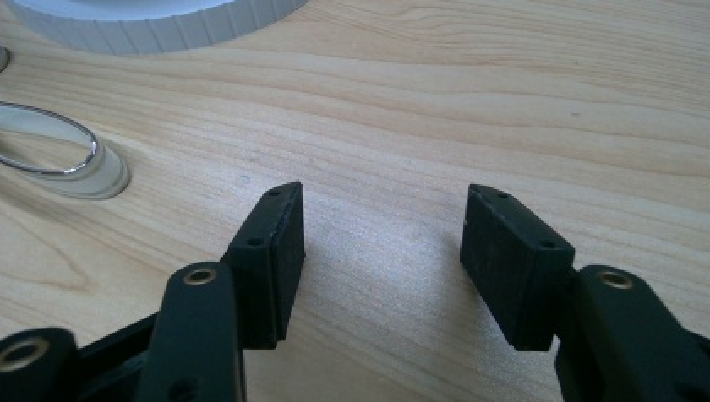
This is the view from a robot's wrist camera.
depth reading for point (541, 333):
71 millimetres
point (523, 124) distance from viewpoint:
134 millimetres
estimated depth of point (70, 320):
99 millimetres
